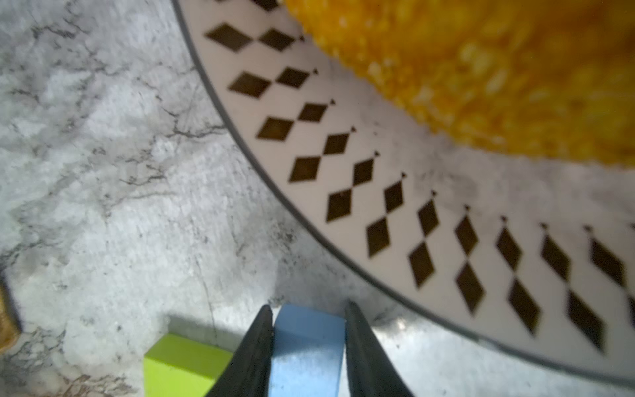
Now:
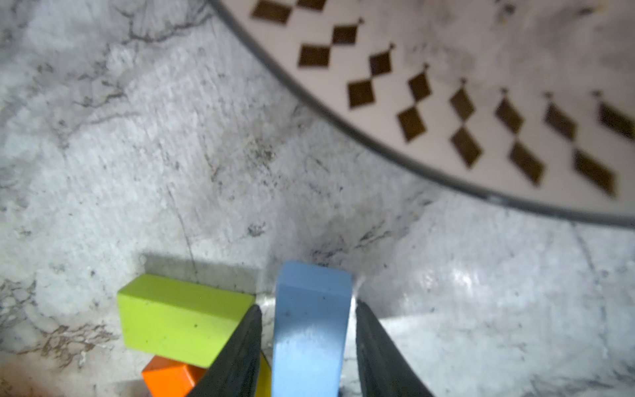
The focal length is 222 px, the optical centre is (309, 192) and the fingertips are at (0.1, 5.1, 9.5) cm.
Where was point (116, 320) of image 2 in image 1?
[136, 375]
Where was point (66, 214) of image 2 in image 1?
[101, 273]
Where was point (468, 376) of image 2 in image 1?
out of view
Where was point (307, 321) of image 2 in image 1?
out of view
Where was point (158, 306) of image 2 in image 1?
[181, 372]
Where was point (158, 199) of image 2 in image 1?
[186, 267]
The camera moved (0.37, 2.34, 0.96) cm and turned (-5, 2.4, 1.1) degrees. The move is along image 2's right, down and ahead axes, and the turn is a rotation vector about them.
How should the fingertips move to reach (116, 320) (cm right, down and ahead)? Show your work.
Same point in image 1: (136, 375)
Lens distortion: small, but non-square pixels can throw off triangulation
Estimated depth ≈ 12.4 cm
Right of the camera ≈ -10.8 cm
Down from the camera ≈ 6.7 cm
From the fingertips = (right, down, depth) − fingertips = (-10.8, 6.7, 12.4) − (0.1, 5.1, 9.5) = (-10.9, 1.6, 2.9) cm
Is that point where the fingertips would close? no
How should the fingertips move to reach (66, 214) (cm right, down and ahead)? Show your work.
Same point in image 1: (101, 273)
Lens distortion: small, but non-square pixels can throw off triangulation
Estimated depth ≈ 11.3 cm
Right of the camera = (x − centre x) × depth ÷ focal length = (66 − 309) × 11.3 ÷ 222 = -12.4 cm
Down from the camera = (y − centre y) × depth ÷ focal length = (214 − 192) × 11.3 ÷ 222 = 1.1 cm
From the fingertips = (right, down, depth) − fingertips = (-12.4, 1.1, 11.3) − (0.1, 5.1, 9.5) = (-12.5, -4.0, 1.8) cm
Is that point where the fingertips would close? no
